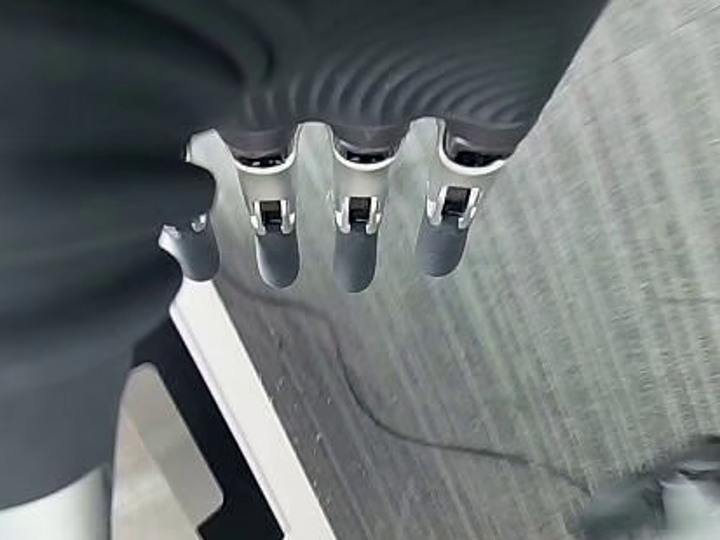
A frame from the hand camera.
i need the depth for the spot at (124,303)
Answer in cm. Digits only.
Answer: 6.2
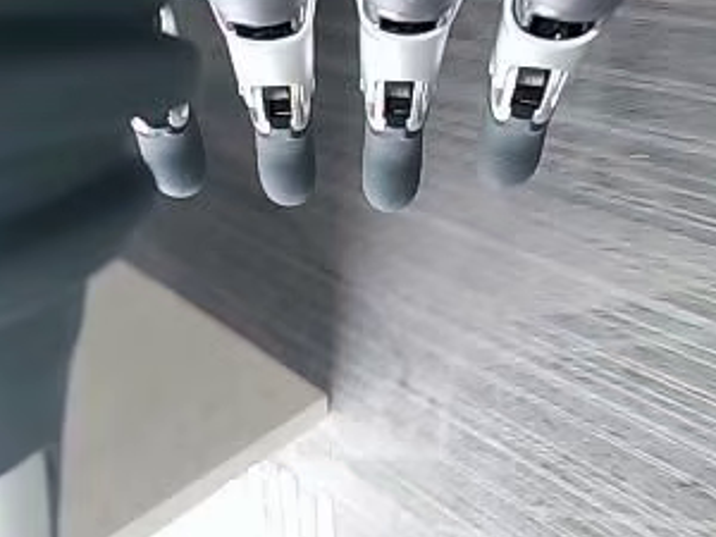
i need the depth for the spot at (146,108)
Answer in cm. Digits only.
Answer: 6.4
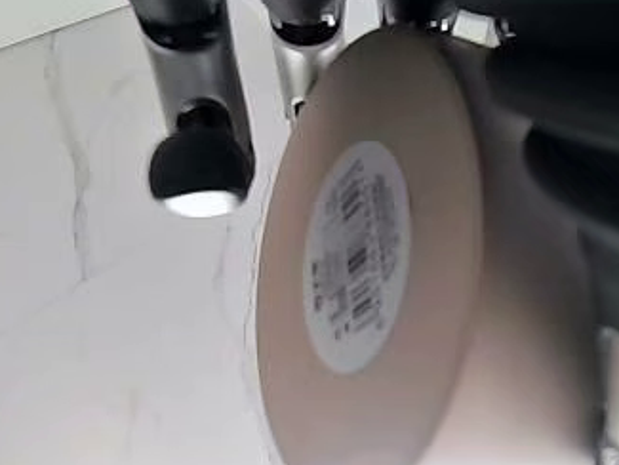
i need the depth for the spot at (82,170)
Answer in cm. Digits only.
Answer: 112.8
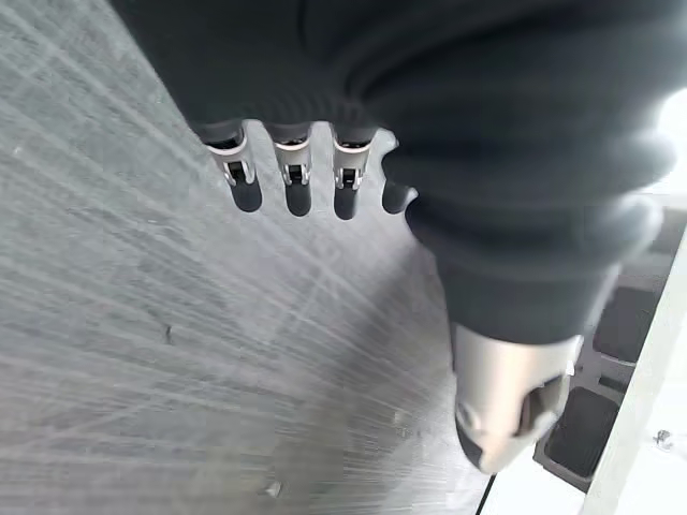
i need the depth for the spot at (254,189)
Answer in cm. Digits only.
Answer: 17.5
